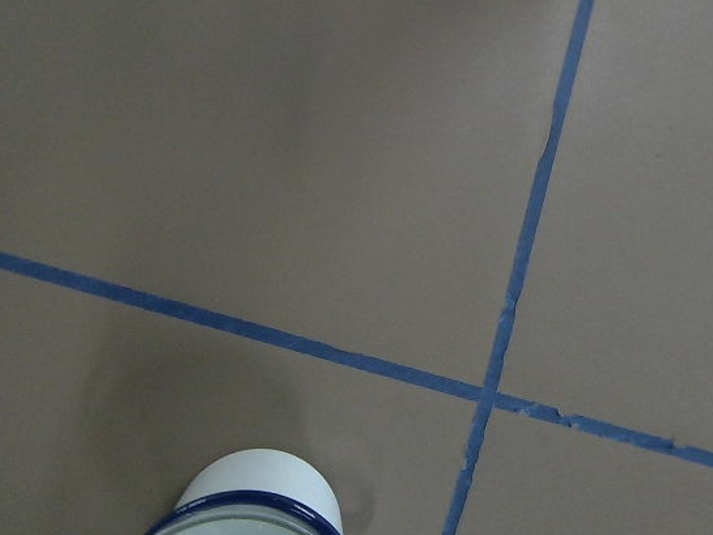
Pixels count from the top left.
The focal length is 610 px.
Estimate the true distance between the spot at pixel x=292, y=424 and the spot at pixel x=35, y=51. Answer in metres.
0.272 metres.

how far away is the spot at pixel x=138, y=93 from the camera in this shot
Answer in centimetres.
37.1 centimetres.

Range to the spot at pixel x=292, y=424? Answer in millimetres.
373 millimetres.

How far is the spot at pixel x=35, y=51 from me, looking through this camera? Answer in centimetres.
36.7 centimetres.

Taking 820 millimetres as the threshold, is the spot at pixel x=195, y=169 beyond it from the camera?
No.

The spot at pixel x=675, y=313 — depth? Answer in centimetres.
39.4 centimetres.

